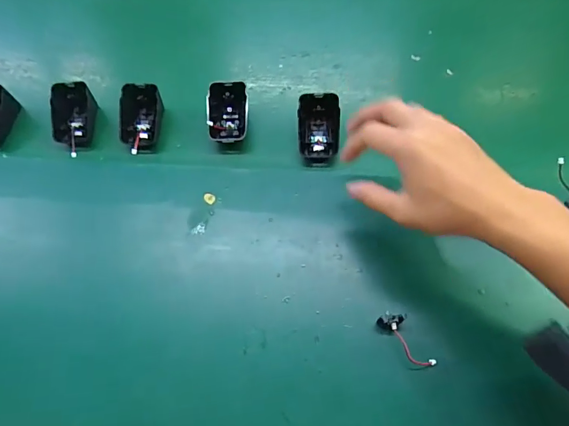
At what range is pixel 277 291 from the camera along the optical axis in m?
0.38

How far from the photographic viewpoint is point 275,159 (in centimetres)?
45.7

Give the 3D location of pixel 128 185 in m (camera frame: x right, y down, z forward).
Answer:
(-0.173, -0.031, 0.443)

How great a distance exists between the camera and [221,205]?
42.1cm

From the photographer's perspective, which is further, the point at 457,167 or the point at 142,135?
the point at 142,135

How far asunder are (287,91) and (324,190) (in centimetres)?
15.1

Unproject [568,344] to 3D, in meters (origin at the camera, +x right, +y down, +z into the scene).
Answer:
(0.183, 0.085, 0.256)

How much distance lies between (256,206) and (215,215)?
0.142 feet

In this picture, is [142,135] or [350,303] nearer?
[350,303]

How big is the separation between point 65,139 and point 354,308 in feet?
1.24

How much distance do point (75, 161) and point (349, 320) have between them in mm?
354

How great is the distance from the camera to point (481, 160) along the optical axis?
0.28 metres

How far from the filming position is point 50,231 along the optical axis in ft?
1.41

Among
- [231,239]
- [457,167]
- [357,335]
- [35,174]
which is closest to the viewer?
[457,167]

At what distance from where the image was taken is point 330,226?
403mm

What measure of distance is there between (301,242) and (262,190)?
7.6 centimetres

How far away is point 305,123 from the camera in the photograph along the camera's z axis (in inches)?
17.50

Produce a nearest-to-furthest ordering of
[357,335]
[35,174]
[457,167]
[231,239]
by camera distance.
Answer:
[457,167]
[357,335]
[231,239]
[35,174]

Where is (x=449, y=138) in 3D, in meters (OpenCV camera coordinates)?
(0.121, -0.055, 0.292)

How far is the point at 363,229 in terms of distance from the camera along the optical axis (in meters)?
0.40

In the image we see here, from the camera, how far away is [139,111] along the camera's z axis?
18.66 inches

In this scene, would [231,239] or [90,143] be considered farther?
[90,143]

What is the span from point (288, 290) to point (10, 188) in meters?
0.34
